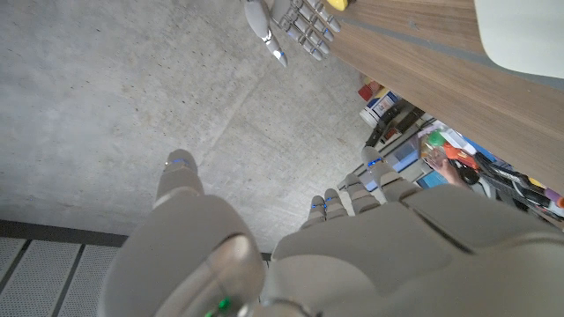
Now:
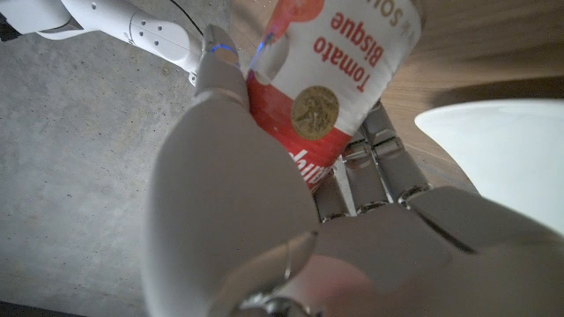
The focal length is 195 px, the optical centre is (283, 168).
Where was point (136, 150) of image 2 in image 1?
[52, 26]
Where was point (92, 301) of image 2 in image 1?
[53, 212]
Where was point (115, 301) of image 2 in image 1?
[81, 212]
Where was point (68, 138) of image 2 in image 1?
out of view
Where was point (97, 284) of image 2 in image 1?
[53, 195]
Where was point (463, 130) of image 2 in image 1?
out of view
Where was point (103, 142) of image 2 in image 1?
out of view
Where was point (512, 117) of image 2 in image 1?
out of view
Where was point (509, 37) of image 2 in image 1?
out of view
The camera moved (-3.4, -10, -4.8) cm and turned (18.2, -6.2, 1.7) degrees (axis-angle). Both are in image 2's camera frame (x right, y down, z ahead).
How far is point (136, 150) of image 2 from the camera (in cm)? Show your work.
In image 1: (52, 26)
Lens distortion: small, but non-square pixels can throw off triangulation
Depth by eye: about 87.5 cm
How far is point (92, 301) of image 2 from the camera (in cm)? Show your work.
In image 1: (53, 212)
Lens distortion: small, but non-square pixels can throw off triangulation
Depth by eye: about 108.7 cm
